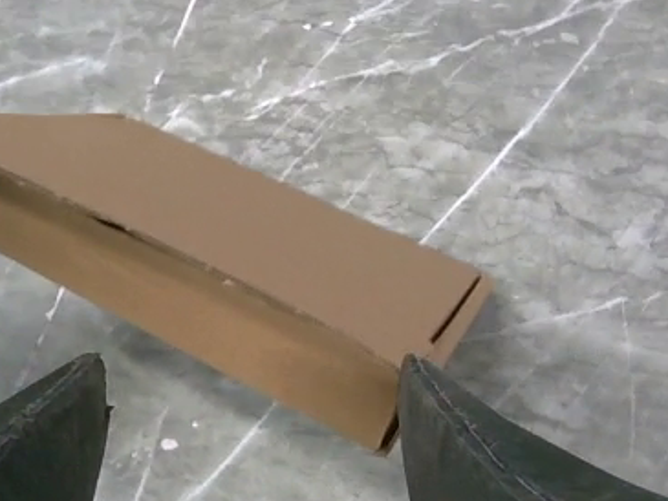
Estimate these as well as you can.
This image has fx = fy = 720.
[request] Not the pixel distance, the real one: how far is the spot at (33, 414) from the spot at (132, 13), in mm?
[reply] I get 348 mm.
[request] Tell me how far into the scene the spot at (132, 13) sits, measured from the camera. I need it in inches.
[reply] It's roughly 16.0 in from the lens.
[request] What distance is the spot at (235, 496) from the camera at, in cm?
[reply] The depth is 31.5 cm.
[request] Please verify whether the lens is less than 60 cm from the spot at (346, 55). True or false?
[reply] true
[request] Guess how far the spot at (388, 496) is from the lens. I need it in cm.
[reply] 30.9 cm or so.
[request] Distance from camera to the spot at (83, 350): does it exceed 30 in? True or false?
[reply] false
